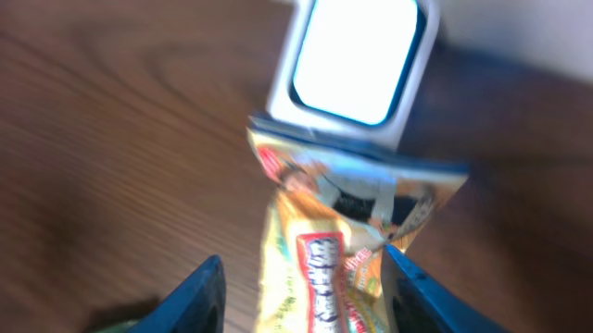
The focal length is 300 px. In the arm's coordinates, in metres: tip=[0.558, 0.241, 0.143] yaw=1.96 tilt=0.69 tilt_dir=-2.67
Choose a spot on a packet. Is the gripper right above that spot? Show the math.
Packet: at (355, 203)
Spot straight below the gripper: (303, 263)
Error right in the picture ~ 0.028 m
Error up in the picture ~ 0.031 m
Picture right, in the arm's axes = (cos(yaw), sin(yaw)) = (cos(1.96), sin(1.96)) = (-0.379, 0.925)
Picture up, in the arm's axes = (-sin(yaw), cos(yaw)) = (-0.925, -0.379)
Move = error right * picture right + error up * picture up = 0.028 * (-0.379, 0.925) + 0.031 * (-0.925, -0.379) = (-0.039, 0.014) m
Target = tip + move = (0.558, 0.241) + (-0.039, 0.014) = (0.519, 0.255) m
Length of the move = sqrt((-0.039)**2 + 0.014**2) = 0.041 m
Lined up (within 0.02 m)? 0.041 >= 0.02, so no
